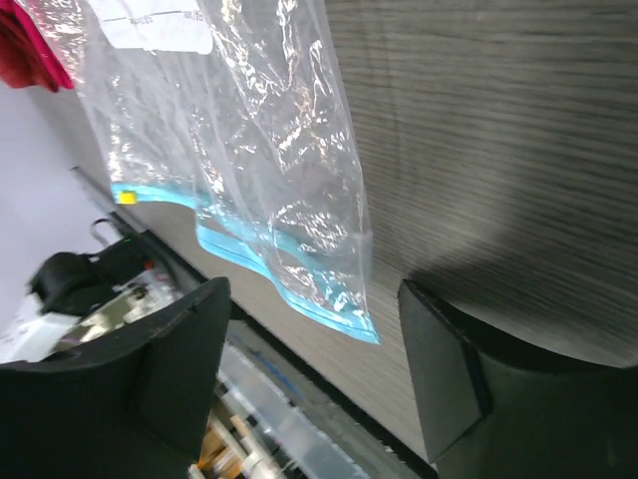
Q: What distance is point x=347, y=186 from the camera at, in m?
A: About 0.139 metres.
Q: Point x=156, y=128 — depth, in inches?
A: About 9.2 inches.
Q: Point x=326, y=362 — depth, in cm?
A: About 28.2 centimetres.
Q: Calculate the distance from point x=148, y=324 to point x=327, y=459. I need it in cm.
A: About 50.3 centimetres.
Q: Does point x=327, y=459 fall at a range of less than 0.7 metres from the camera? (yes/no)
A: Yes.
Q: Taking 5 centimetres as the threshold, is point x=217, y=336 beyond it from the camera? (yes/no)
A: Yes.
